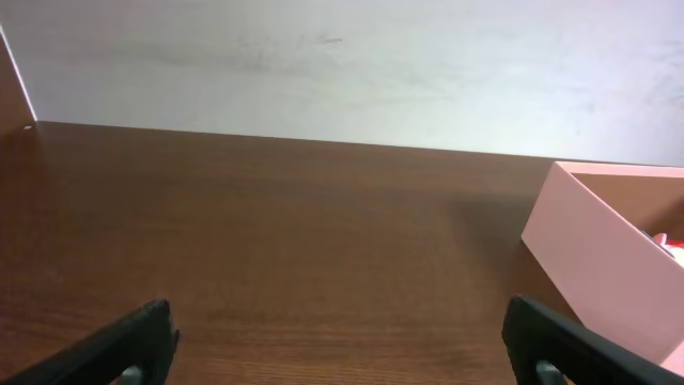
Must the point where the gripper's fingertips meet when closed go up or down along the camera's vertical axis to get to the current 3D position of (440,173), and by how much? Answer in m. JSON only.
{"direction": "up", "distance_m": 0.065}

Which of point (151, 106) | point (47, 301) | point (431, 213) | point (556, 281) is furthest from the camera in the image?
point (151, 106)

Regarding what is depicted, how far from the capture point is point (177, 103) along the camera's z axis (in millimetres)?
597

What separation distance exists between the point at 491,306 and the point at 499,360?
57 millimetres

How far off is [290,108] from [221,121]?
0.413ft

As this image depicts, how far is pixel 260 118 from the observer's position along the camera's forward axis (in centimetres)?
60.9

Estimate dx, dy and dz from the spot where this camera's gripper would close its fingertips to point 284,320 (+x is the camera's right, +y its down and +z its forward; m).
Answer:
(-0.049, 0.074, 0.198)

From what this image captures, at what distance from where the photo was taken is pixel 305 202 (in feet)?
1.477

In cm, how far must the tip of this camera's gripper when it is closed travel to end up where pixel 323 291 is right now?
23.7

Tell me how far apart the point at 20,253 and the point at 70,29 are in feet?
1.290

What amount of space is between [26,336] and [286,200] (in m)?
0.273

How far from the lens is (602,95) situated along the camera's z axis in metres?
0.574

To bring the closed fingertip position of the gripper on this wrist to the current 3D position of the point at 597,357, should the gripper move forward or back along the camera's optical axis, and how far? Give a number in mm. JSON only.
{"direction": "back", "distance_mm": 33}

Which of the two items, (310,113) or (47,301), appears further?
(310,113)

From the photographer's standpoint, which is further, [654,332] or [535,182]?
[535,182]

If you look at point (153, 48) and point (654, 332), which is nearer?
point (654, 332)

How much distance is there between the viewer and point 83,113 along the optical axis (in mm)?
611

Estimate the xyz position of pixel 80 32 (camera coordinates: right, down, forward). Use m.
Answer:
(-0.416, -0.254, 0.542)

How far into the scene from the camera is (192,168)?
0.508 m

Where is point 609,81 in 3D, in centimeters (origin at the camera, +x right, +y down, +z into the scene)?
(43.4, -18.3, 56.1)

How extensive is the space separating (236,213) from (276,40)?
11.45 inches

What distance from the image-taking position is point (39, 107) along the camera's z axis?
1.990ft

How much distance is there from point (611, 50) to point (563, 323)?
64.4 centimetres

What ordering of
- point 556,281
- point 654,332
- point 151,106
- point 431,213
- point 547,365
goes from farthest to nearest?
point 151,106
point 431,213
point 556,281
point 654,332
point 547,365

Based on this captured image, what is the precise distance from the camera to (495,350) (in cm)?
28.2

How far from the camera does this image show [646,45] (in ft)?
1.745

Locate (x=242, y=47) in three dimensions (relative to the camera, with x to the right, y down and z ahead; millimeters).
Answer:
(-162, -231, 548)
